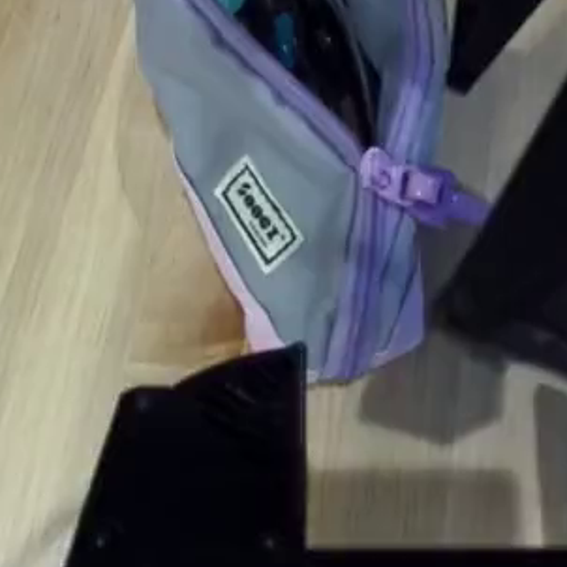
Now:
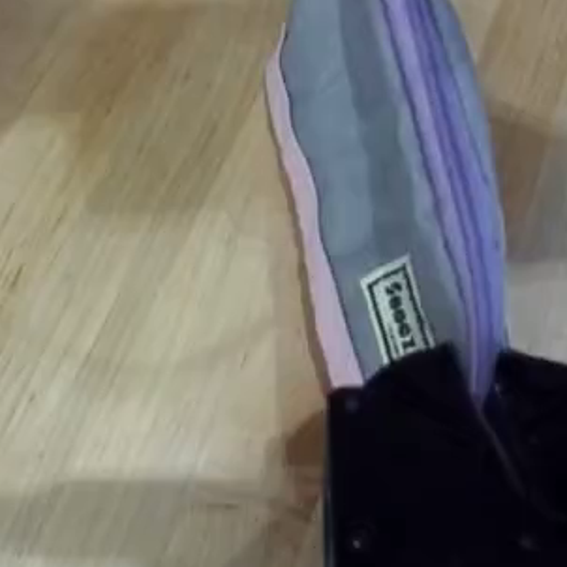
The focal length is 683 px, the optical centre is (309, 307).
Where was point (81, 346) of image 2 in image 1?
[1, 279]
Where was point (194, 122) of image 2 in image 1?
[70, 59]
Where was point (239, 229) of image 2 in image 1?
[128, 147]
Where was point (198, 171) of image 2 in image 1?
[81, 102]
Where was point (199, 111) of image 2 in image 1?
[74, 47]
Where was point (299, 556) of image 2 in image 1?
hidden
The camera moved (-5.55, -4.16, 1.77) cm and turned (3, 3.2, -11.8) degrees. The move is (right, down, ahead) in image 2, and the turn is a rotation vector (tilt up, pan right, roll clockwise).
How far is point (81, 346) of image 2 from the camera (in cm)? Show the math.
Same point in image 1: (1, 279)
Lens distortion: small
Corrected for the turn = (1, 279) rotated by (-3, -3.2, 11.8) degrees = (-36, 246)
Parallax in x = -36 - 81 = -117 px
Pixels from centre = -36 - 309 = -345 px
Depth = (focal length × move right - pixels from centre × move ahead) / parallax = (683 × (-5.55) - (-345) × 1.77) / (-117) = (-3790.65 - (-610.65)) / (-117) = -3180 / (-117) = 27.2 cm
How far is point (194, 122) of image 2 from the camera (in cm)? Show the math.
Same point in image 1: (70, 59)
Lens distortion: small
Corrected for the turn = (70, 59) rotated by (-3, -3.2, 11.8) degrees = (84, 47)
Parallax in x = 84 - 194 = -110 px
Pixels from centre = 84 - 309 = -225 px
Depth = (focal length × move right - pixels from centre × move ahead) / parallax = (683 × (-5.55) - (-225) × 1.77) / (-110) = (-3790.65 - (-398.25)) / (-110) = -3392.4 / (-110) = 30.8 cm
